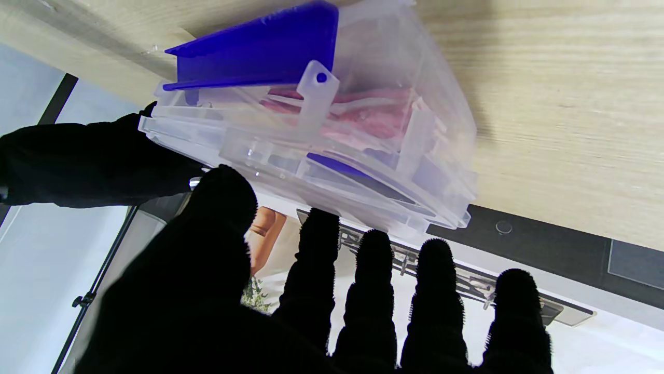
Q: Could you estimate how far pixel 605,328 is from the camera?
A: The camera is 34.0 centimeters from pixel 605,328.
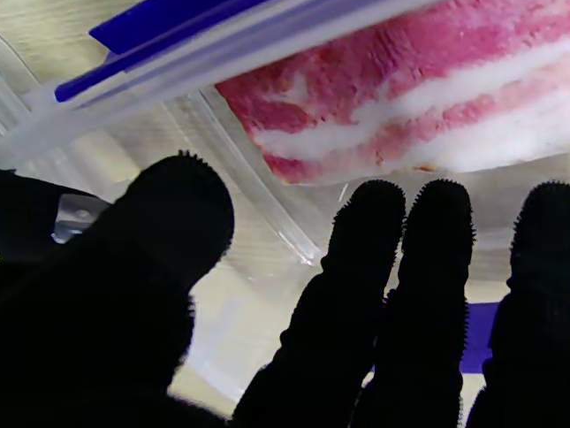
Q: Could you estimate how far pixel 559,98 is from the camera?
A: The camera is 12.1 centimeters from pixel 559,98.
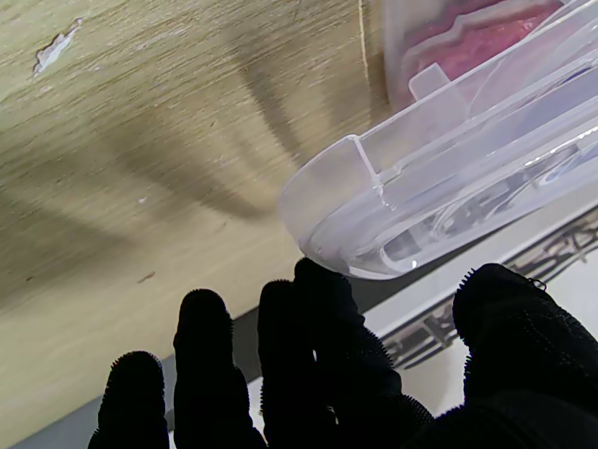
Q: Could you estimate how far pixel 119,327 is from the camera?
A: The camera is 29.2 centimeters from pixel 119,327.
